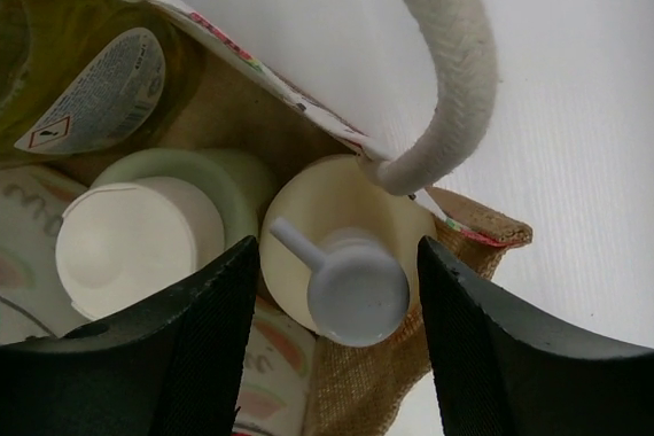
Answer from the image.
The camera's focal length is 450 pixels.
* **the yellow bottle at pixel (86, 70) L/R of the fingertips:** left
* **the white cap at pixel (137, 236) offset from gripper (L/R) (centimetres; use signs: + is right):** -6.3
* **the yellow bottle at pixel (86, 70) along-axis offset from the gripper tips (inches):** 2.4
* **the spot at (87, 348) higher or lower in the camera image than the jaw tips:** lower
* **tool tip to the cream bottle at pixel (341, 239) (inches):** 0.3
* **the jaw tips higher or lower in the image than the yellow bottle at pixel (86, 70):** lower
